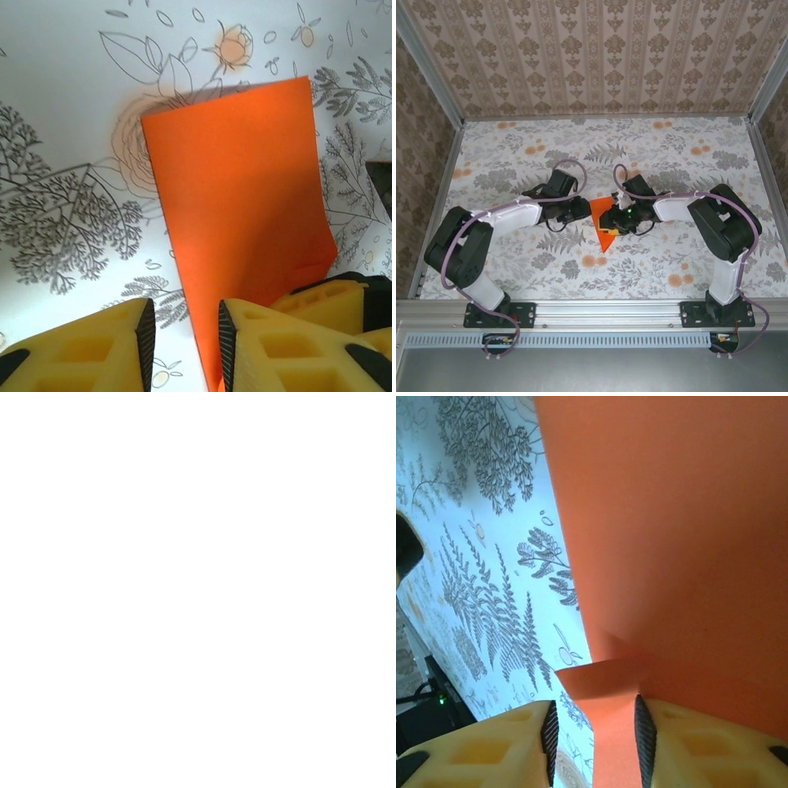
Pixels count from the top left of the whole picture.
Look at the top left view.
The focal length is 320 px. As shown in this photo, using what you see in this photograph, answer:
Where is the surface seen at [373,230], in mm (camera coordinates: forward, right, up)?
(219, 120, -23)

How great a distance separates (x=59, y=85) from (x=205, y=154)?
0.06 m

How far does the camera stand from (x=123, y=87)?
0.12m

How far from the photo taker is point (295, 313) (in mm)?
156

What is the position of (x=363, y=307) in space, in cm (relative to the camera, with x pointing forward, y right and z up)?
(15.2, 7.8, -5.2)

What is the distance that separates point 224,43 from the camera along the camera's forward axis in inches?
5.36

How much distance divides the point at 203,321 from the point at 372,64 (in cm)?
17.6

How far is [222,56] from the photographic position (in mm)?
136

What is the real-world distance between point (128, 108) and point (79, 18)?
0.109ft

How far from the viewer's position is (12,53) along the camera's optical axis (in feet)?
0.31

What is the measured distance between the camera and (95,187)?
0.12 metres

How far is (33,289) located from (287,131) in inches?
5.24

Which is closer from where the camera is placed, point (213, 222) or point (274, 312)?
point (274, 312)

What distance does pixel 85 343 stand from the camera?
0.234 feet

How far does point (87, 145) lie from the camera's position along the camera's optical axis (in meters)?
0.11

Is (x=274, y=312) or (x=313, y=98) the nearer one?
(x=274, y=312)

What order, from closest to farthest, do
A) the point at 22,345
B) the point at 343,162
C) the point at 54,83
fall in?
1. the point at 22,345
2. the point at 54,83
3. the point at 343,162
